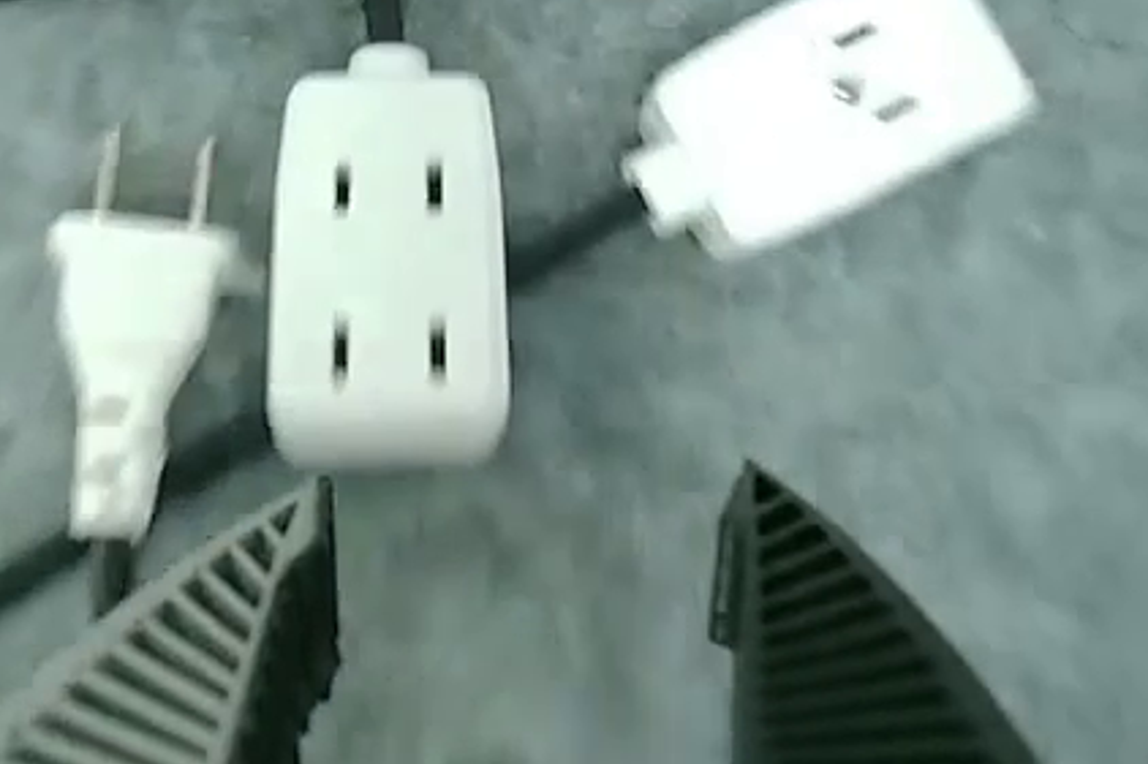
* **the single white outlet socket located at column 836, row 101 measured width:** 3.2cm
* **max dimension of the single white outlet socket located at column 836, row 101:** 5.8cm
* **camera range to the loose white two-prong plug located at column 129, row 314:** 15.7cm
* **true distance the loose white two-prong plug located at column 129, row 314 to the single white outlet socket located at column 836, row 101:** 10.3cm
